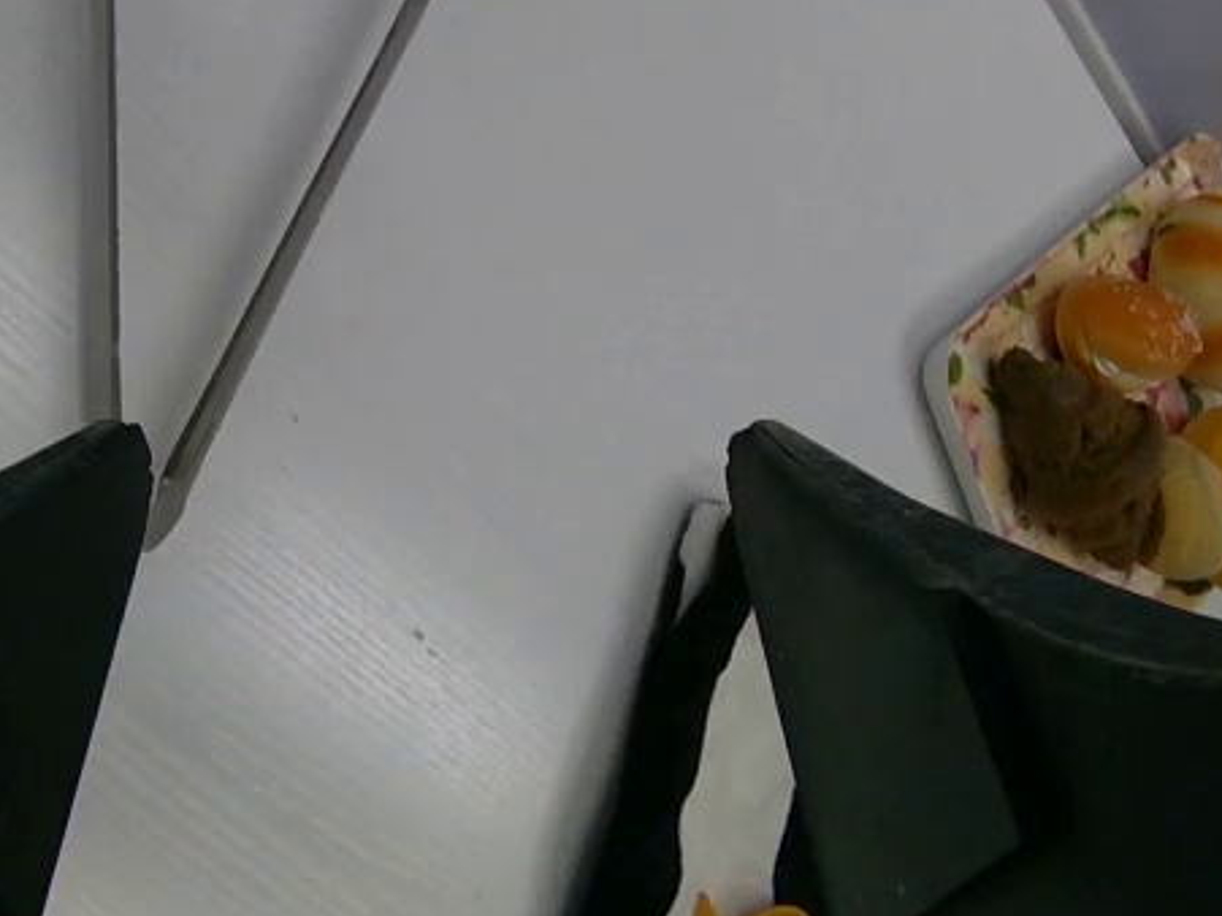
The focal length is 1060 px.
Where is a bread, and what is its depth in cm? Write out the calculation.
Position in the image: (1125, 329)
Edge pixels: (1060, 300), (1188, 364)
Size in the image = √((1188 - 1060)² + (364 - 300)²) = 143 px
Real size ≈ 6.9 cm
Distance = focal length × real size / size in the image = 1060 × 6.9 / 143 = 51.1 cm
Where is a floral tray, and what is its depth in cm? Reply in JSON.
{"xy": [1112, 245], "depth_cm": 54.9}
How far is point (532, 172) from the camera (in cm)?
37.3
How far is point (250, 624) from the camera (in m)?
0.311
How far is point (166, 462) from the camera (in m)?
0.301
